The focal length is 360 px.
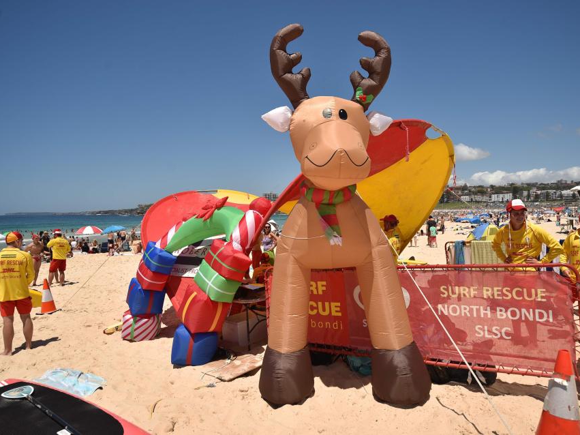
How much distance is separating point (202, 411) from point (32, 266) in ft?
13.2

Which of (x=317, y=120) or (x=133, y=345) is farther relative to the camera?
(x=133, y=345)

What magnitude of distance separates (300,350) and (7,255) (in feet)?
16.0

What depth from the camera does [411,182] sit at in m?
5.61

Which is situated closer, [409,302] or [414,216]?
[409,302]

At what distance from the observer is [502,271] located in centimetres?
359

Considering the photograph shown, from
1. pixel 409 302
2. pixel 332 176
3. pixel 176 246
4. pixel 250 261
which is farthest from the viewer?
pixel 176 246

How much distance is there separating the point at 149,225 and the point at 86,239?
2946 cm

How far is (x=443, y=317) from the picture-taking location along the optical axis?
3866 millimetres

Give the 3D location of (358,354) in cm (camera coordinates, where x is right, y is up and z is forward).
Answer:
(83, -163, 432)

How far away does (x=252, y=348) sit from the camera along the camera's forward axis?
5552 mm

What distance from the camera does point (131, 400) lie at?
4142 millimetres

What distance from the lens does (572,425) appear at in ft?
7.96

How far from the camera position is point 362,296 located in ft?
12.6

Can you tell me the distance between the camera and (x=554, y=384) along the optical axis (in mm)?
2571

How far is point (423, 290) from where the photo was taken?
3.99 m

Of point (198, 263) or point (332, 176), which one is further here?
point (198, 263)

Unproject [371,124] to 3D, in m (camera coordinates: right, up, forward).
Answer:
(0.88, 1.00, 3.88)

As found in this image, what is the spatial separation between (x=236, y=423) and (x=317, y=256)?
5.90 feet

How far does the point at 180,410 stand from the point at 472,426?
2.85 meters

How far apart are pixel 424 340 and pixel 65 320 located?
704 cm

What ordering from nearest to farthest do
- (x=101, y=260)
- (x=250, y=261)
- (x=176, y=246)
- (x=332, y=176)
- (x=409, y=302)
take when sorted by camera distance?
(x=332, y=176) → (x=409, y=302) → (x=250, y=261) → (x=176, y=246) → (x=101, y=260)

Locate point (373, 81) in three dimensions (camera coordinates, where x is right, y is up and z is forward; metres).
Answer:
(0.89, 1.44, 3.82)
